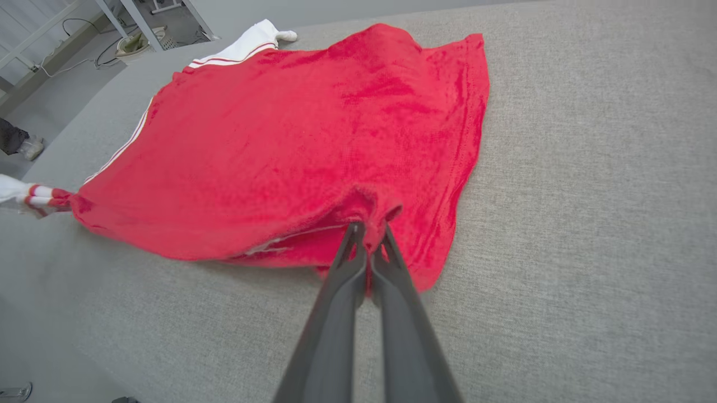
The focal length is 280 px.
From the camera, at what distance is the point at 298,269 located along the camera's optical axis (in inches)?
8.25

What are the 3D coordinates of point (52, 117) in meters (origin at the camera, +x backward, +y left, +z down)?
(-1.643, 1.931, -0.530)

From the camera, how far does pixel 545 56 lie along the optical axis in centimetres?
24.5

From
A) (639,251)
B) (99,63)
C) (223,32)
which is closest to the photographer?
(639,251)

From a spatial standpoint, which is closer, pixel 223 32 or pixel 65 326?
pixel 65 326

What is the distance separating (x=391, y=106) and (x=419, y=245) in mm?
130

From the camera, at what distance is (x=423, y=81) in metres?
0.25

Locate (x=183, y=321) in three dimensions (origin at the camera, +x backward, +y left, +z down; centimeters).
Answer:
(-22.5, 14.4, 10.0)

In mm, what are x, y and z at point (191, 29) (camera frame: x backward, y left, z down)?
(-1624, 1007, -1038)

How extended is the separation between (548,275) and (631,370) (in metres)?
0.06

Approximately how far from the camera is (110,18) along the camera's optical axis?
153.2 cm

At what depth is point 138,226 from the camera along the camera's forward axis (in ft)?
0.86

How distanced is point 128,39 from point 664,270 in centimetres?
188.9

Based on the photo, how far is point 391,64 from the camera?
0.833 feet

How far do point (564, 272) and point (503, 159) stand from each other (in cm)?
8.5

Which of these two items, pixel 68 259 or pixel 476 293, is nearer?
pixel 476 293

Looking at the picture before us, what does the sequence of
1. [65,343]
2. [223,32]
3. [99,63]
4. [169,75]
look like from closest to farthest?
[65,343]
[169,75]
[223,32]
[99,63]

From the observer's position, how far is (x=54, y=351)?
0.26 m

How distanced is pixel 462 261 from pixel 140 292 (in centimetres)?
28.3

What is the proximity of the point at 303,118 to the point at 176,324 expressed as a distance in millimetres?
214

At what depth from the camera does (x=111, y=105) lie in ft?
1.52

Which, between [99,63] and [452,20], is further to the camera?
[99,63]

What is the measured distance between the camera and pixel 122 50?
128.7cm
